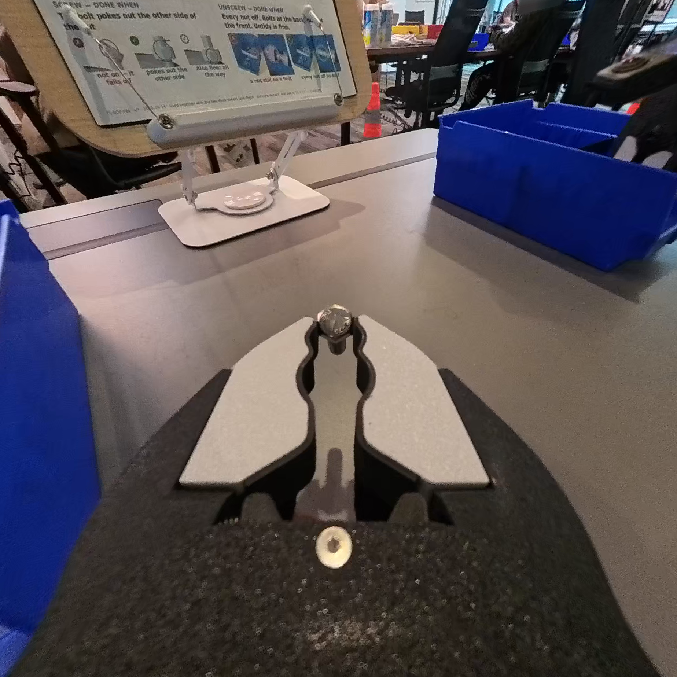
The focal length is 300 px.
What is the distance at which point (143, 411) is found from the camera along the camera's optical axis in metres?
0.217

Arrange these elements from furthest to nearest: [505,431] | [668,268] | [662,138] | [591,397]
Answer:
[668,268]
[662,138]
[591,397]
[505,431]

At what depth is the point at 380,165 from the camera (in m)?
0.585

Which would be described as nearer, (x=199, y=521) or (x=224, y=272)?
(x=199, y=521)

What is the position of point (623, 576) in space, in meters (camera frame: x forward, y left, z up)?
(0.148, -0.144, -0.120)

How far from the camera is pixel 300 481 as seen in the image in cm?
7.3

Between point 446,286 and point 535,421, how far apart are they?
0.158 metres

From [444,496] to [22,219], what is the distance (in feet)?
2.145

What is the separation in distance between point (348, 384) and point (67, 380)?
190mm

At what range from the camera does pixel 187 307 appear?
0.296m

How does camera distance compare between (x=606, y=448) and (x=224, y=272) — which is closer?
(x=606, y=448)

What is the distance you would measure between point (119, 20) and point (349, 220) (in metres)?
0.282

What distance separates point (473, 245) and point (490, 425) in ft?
1.155

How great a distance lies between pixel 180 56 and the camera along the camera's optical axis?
276mm

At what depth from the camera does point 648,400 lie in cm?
21.6

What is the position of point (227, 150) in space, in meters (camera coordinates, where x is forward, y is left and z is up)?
(2.066, 0.775, 1.307)

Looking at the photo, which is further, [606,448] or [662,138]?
[662,138]

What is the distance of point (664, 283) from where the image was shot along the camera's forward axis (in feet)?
1.026

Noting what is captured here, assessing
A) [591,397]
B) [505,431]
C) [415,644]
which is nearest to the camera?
[415,644]

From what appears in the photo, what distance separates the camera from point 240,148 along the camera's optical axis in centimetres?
210.0

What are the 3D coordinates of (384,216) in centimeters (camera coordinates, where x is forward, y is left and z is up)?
(43.1, -6.7, 17.7)

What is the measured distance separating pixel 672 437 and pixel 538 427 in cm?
8.6

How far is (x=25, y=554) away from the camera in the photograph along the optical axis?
0.099m
